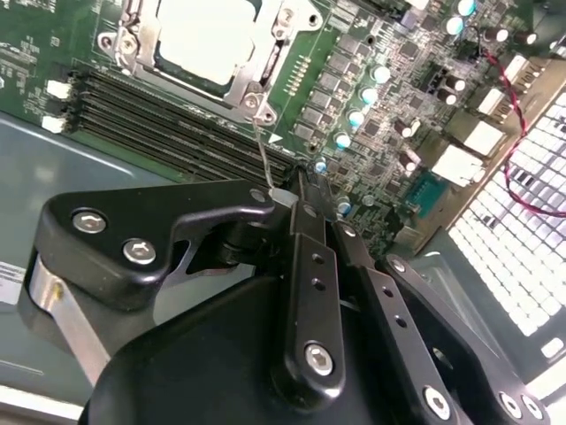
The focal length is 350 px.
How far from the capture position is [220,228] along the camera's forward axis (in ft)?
0.359

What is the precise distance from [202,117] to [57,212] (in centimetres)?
14.4

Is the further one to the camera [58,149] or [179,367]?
[58,149]

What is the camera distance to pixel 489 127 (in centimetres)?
18.0

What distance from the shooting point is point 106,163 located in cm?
21.1

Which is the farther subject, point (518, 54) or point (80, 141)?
point (80, 141)

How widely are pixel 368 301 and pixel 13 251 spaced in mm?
291

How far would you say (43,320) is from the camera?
8.0 cm

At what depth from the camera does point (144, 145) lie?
212mm

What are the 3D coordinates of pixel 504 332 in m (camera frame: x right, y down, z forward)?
(0.092, 0.051, 0.143)

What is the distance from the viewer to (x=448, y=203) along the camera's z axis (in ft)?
0.678

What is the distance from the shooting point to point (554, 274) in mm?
134

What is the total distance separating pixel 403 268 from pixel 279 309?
59mm

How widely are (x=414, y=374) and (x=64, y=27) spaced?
0.730 feet

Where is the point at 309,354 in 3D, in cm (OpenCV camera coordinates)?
(0.5, 2.7, 6.5)

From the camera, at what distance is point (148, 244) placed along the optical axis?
0.076m

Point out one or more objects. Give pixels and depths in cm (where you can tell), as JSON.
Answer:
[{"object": "thin wire socket lever", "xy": [264, 155]}, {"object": "cpu", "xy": [205, 36], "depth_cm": 17.8}]

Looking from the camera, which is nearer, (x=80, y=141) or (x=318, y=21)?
(x=318, y=21)
